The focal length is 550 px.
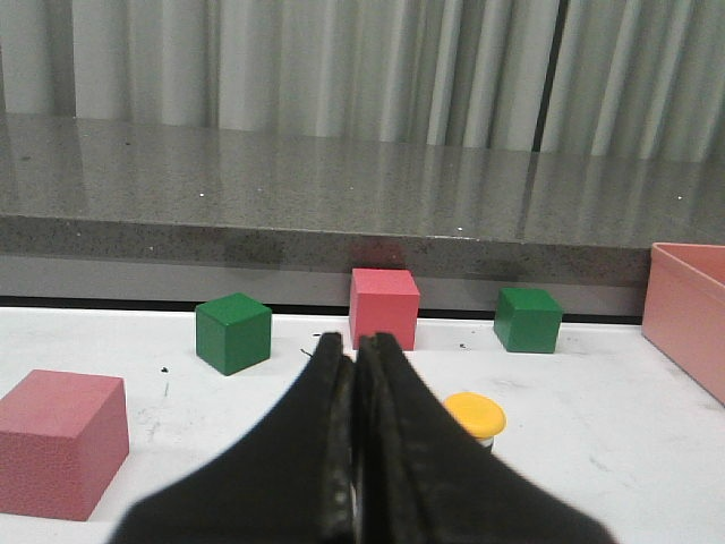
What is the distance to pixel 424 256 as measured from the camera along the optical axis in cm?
58.0

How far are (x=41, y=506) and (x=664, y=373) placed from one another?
522mm

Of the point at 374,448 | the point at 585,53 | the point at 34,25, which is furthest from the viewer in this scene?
the point at 585,53

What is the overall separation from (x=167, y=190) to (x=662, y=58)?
1059mm

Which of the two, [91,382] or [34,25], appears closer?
[91,382]

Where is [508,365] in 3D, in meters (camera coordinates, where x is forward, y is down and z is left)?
(0.527, 0.112, -0.137)

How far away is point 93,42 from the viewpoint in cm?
106.5

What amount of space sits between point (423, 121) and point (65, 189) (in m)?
0.761

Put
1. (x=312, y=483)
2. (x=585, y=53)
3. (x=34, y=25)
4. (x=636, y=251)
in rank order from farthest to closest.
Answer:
1. (x=585, y=53)
2. (x=34, y=25)
3. (x=636, y=251)
4. (x=312, y=483)

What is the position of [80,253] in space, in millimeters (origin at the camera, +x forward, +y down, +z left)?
(551, 6, 278)

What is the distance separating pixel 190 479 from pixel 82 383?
0.332m

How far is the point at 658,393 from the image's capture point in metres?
0.503

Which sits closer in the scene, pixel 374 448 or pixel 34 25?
pixel 374 448

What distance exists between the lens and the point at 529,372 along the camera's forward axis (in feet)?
1.704

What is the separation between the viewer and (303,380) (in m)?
0.098

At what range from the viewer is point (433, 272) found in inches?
23.24

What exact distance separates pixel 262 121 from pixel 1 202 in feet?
2.134

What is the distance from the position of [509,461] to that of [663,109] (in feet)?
3.514

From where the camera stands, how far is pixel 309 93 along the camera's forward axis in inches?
45.28

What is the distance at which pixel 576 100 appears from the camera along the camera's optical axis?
3.941ft

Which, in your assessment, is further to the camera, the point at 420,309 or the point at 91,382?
the point at 420,309

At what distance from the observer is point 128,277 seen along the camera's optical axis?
0.567 metres

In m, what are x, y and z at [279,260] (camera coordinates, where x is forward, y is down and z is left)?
(0.570, 0.014, 0.086)
